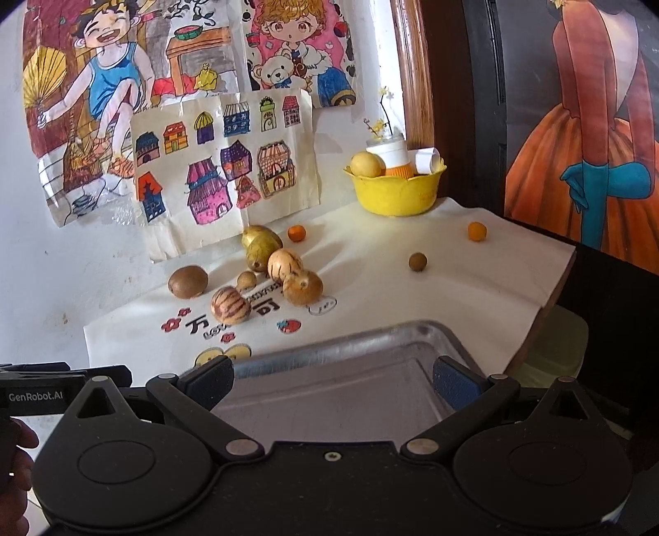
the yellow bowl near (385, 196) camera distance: 554 millimeters
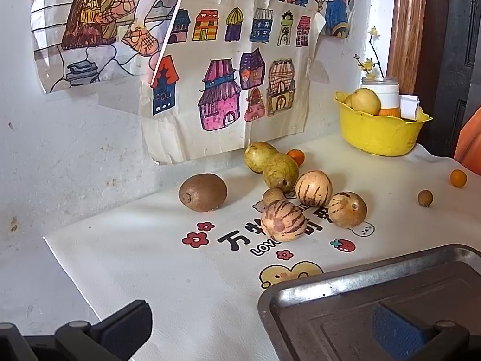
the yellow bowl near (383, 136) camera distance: 629 millimeters
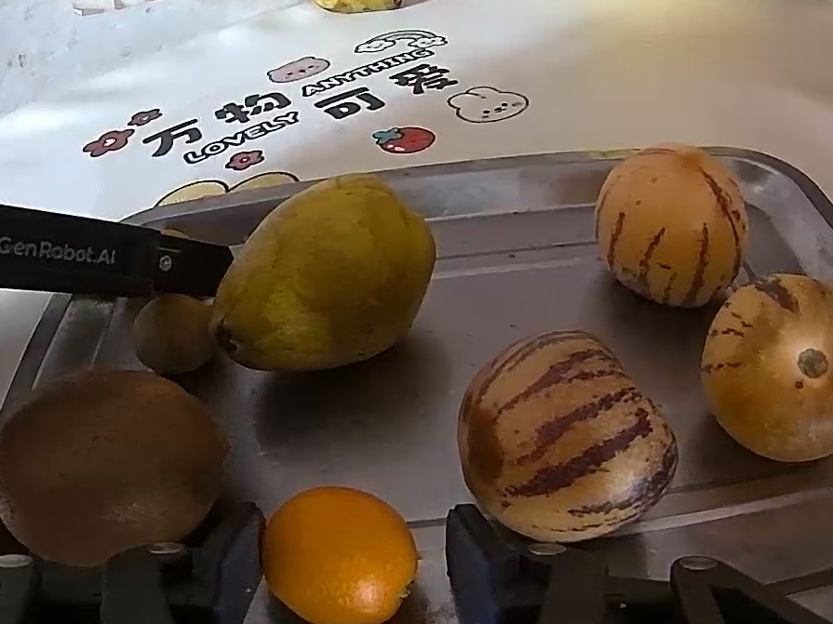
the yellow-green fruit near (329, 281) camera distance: 189 millimeters
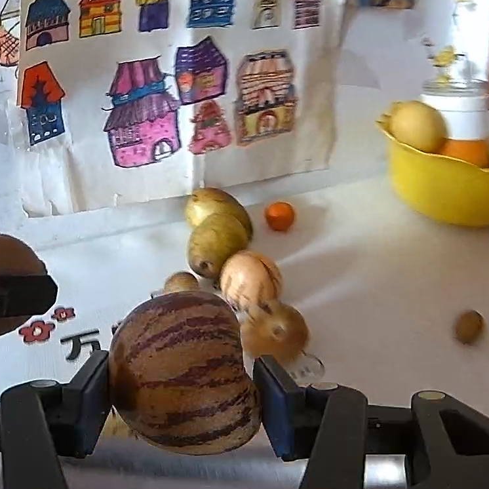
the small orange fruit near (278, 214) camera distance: 515 millimeters
